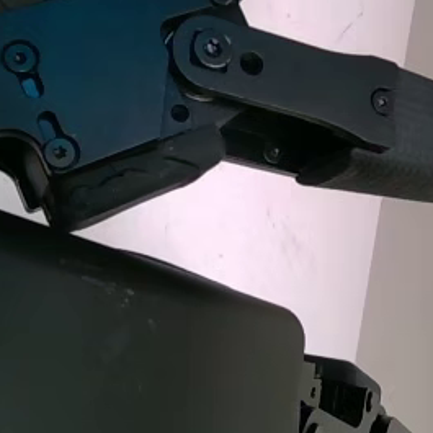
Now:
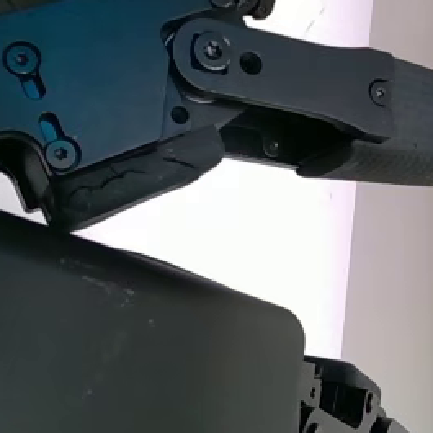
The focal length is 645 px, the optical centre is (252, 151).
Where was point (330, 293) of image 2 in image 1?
[351, 295]
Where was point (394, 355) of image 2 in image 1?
[411, 363]
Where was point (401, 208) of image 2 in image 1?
[428, 218]
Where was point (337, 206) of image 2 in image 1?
[363, 211]
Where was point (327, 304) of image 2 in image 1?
[346, 306]
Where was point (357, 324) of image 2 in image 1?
[375, 329]
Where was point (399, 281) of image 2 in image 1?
[421, 291]
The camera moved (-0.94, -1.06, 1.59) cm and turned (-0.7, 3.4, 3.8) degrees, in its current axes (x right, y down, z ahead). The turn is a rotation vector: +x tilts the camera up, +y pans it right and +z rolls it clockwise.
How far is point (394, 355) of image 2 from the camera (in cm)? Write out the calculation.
Same point in image 1: (411, 363)
Lens distortion: small
With the camera's turn undone = (411, 363) rotated by (0.7, -3.4, -3.8) degrees = (384, 342)
Shift in y = 342 - 355 = -13 px
Pixels from centre = 342 - 151 = 191 px
Depth = (focal length * move down - pixels from centre * move ahead) / shift = (645 * (-1.06) - 191 * 1.59) / (-13) = (-683.7 - 303.69) / (-13) = -987.39 / (-13) = 76.0 cm
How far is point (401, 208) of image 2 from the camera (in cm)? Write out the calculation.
Same point in image 1: (428, 218)
Lens distortion: small
With the camera's turn undone = (428, 218) rotated by (0.7, -3.4, -3.8) degrees = (391, 199)
Shift in x = 391 - 401 = -10 px
Pixels from centre = 391 - 252 = 139 px
Depth = (focal length * move right - pixels from centre * move ahead) / shift = (645 * (-0.94) - 139 * 1.59) / (-10) = (-606.3 - 221.01) / (-10) = -827.31 / (-10) = 82.7 cm
